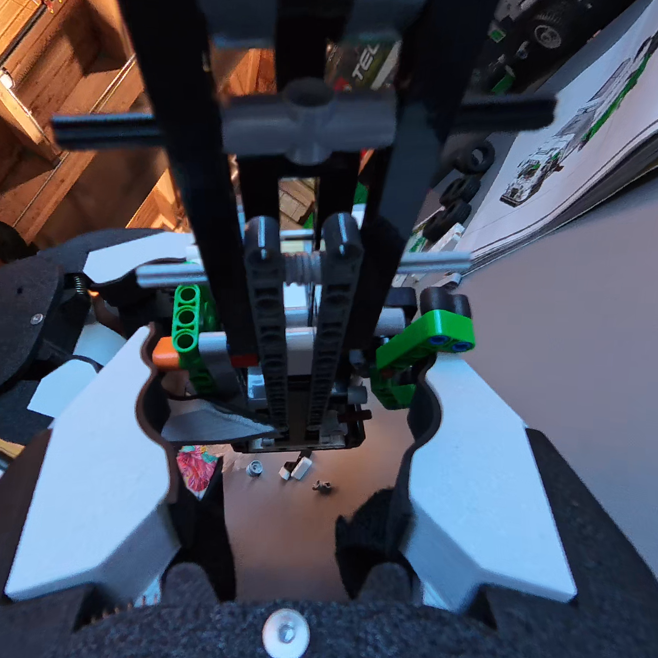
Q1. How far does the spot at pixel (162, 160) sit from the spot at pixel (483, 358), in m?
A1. 4.748

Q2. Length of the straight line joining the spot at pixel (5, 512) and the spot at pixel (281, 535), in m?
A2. 0.286

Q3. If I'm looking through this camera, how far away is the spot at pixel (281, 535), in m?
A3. 0.308

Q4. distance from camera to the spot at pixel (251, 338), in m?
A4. 0.100

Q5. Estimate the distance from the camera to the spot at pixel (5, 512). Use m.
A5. 0.061

